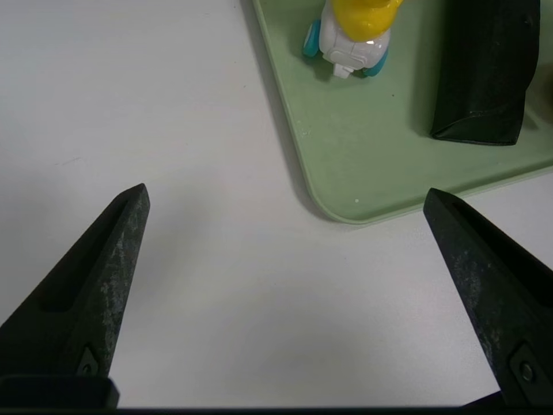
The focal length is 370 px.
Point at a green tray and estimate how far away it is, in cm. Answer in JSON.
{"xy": [374, 162], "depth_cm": 27.0}
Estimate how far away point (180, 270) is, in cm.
24.3
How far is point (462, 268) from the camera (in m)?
0.102
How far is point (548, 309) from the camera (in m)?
0.075
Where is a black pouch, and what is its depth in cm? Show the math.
Pixel: (491, 26)
Edge pixels: (441, 64), (532, 75)
Apparent size = sqrt((532 - 441)^2 + (75 - 64)^2) = 92 px
Physical size ≈ 6.2 cm
Depth = focal length * physical size / apparent size = 370 * 6.2 / 92 = 24.9 cm
